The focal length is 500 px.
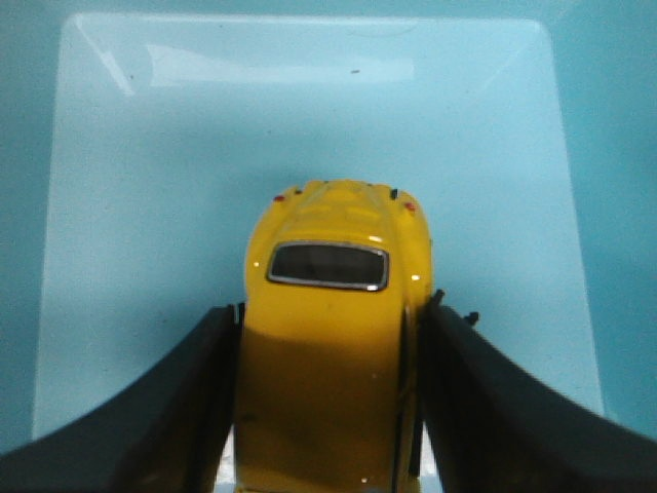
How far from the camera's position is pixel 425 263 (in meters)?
0.12

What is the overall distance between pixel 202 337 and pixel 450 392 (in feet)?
0.16

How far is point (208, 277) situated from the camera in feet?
0.67

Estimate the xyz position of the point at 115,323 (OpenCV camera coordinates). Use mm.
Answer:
(-84, 39, 198)

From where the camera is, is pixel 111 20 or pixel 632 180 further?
pixel 111 20

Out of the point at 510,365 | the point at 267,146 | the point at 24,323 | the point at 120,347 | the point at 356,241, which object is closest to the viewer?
the point at 510,365

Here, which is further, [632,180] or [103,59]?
[103,59]

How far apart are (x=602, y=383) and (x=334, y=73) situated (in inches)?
6.92

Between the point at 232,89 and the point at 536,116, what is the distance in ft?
0.46

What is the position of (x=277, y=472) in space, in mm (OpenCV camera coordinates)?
(-11, 51, 104)

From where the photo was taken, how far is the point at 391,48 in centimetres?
23.4

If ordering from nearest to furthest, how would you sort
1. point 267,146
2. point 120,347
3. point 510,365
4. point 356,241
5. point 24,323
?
point 510,365 < point 356,241 < point 24,323 < point 120,347 < point 267,146

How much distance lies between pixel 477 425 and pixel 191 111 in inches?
7.05

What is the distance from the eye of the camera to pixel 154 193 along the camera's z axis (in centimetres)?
21.0

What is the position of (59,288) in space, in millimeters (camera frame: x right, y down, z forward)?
(-105, 25, 198)

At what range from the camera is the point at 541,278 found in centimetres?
21.9

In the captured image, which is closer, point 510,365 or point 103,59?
point 510,365

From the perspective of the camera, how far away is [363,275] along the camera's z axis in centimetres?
10.9

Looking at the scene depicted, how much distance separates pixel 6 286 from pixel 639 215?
0.23 meters

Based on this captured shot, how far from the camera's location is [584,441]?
65mm

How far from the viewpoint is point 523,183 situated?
0.23 m

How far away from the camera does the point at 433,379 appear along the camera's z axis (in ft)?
0.35

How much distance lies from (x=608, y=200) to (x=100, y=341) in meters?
0.21
